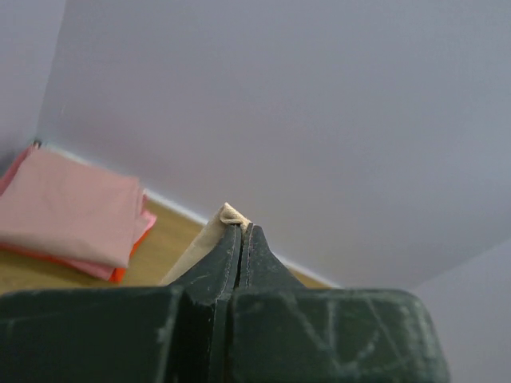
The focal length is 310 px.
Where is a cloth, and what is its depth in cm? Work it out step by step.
Position in the image: (56, 195)
Edges: (58, 262), (88, 166)
Apparent size = sqrt((88 - 58)^2 + (262 - 166)^2) = 101 px
Real size: about 18.5 cm
Depth = focal length * real size / apparent size = 310 * 18.5 / 101 = 56.8 cm
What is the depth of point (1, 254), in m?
0.512
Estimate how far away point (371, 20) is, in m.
0.514
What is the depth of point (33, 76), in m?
0.576
